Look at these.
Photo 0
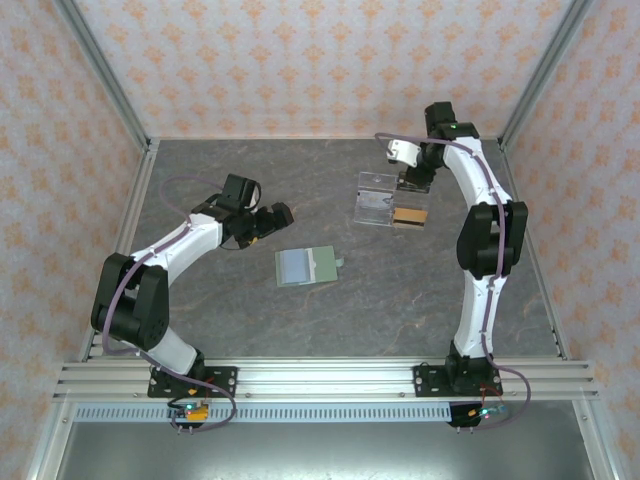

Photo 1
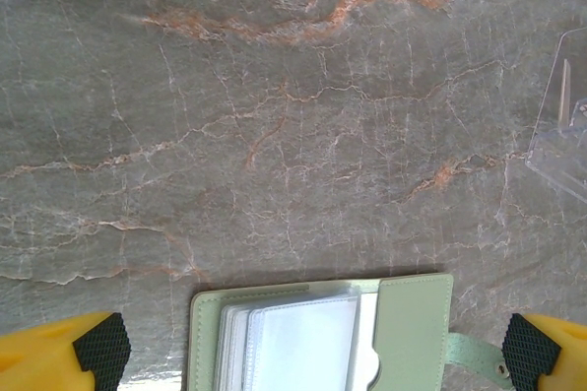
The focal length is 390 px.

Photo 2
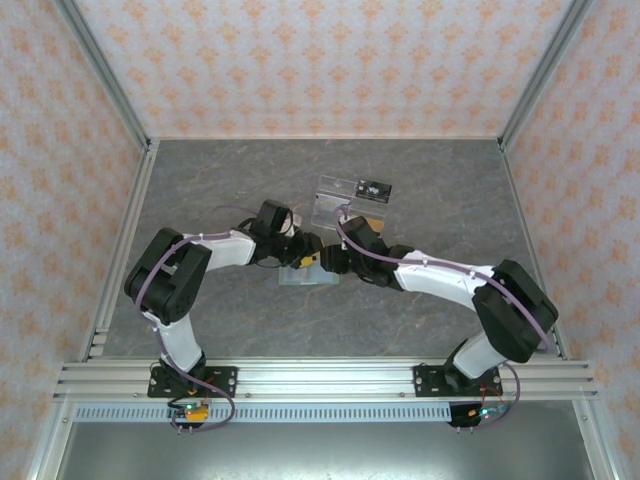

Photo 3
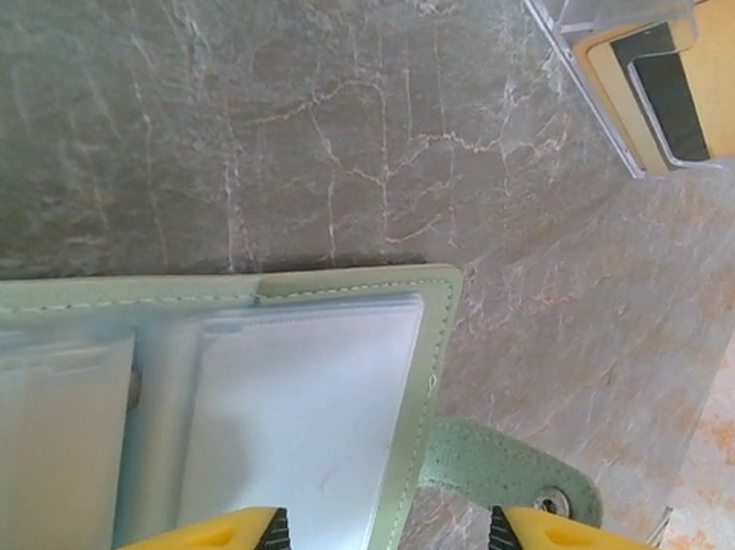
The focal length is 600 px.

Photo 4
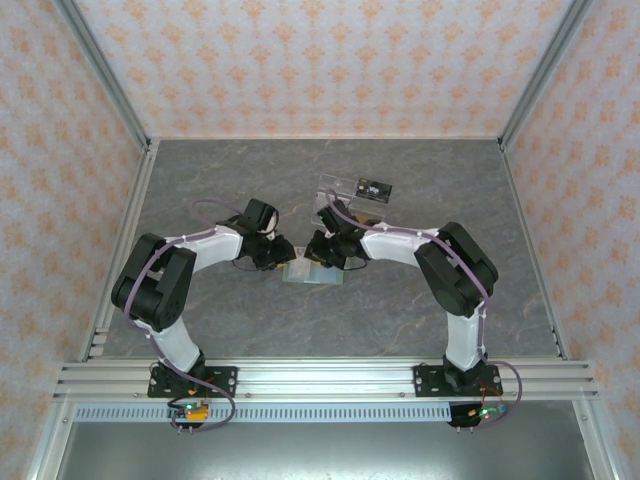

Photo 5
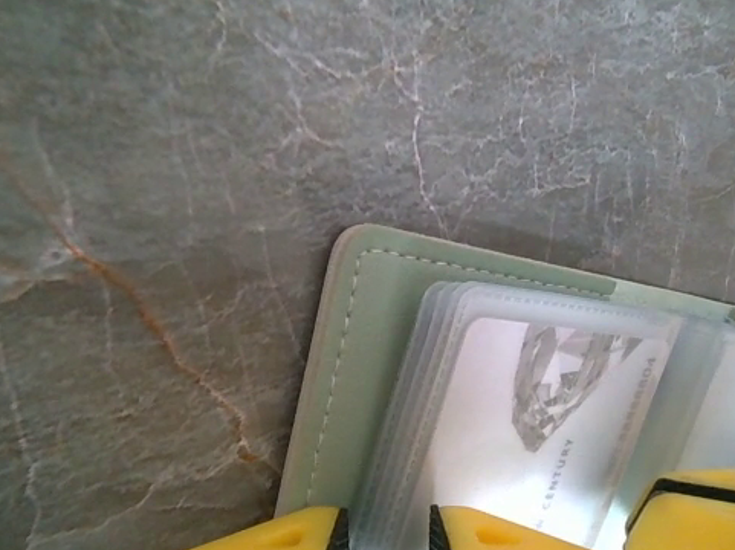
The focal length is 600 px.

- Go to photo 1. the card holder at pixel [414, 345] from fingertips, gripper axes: 0.059 metres to the right; 0.113 metres down; 0.098 metres forward
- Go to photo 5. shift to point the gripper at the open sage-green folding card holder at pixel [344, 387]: 0.007 metres to the left; 0.024 metres up
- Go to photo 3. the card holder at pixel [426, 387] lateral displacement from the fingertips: 0.009 metres to the right
